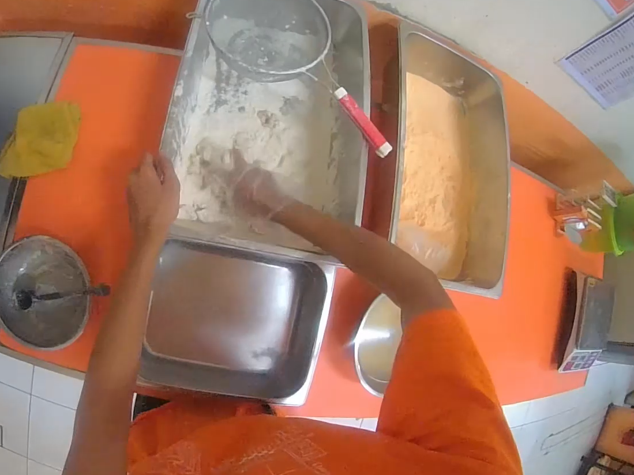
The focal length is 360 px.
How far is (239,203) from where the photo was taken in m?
0.57

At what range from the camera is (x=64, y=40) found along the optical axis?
528 millimetres

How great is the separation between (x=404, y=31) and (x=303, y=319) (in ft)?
2.01

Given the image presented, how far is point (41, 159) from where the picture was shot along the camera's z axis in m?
0.50

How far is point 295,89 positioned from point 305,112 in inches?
2.14

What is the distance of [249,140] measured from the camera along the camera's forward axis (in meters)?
0.65

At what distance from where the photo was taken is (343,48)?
0.67 metres

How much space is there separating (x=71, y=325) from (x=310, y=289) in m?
0.44

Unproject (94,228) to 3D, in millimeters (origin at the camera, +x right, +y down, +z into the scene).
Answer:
(-390, -12, 538)

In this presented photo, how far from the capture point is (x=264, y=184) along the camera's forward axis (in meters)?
0.56

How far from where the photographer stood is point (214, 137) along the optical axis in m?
0.63

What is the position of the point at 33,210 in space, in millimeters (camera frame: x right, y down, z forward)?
(-515, -45, 498)

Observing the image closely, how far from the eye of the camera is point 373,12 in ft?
2.21

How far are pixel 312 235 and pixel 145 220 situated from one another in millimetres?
232

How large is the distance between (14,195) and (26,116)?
0.16 m

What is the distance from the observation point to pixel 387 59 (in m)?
0.73

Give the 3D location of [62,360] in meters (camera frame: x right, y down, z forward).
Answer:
(-0.442, 0.241, 0.494)
